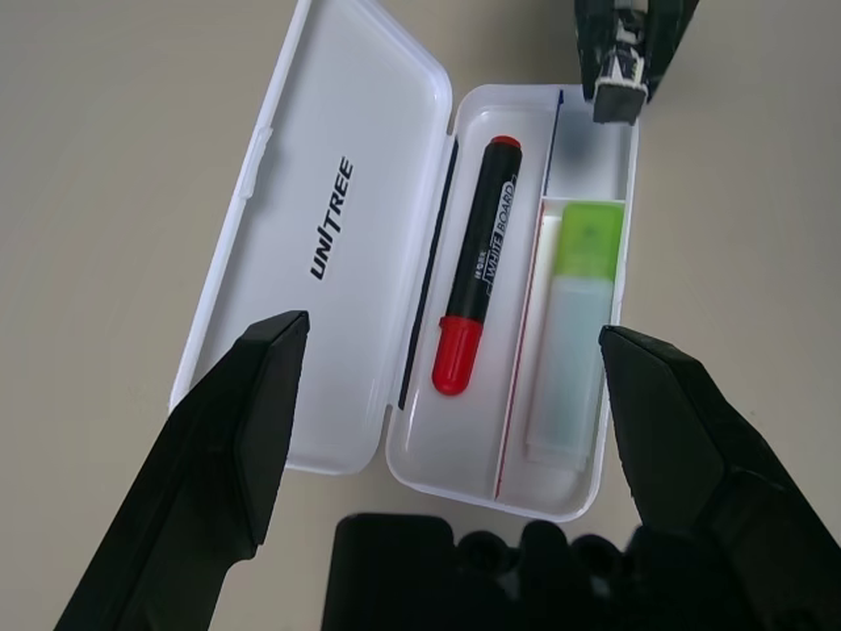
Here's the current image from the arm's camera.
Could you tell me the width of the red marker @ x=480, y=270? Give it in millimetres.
18mm
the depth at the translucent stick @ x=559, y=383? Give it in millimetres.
216mm
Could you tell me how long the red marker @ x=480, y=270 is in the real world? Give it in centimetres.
12.7cm
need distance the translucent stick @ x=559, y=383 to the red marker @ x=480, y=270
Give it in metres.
0.060m
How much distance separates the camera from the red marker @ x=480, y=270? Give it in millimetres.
232mm
